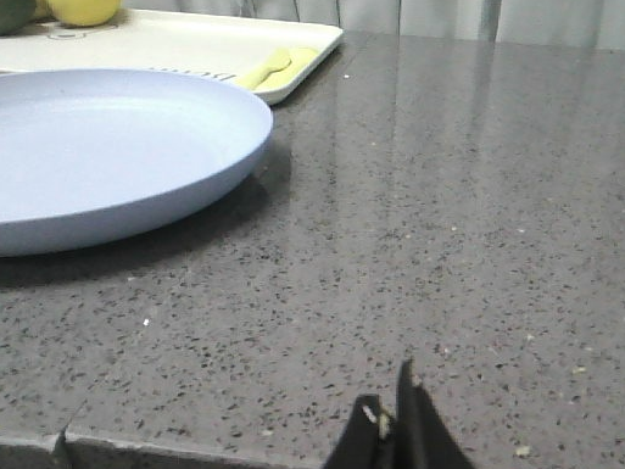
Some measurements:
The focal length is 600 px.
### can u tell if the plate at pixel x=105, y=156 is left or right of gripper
Left.

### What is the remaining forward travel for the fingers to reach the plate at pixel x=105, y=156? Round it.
27 centimeters.

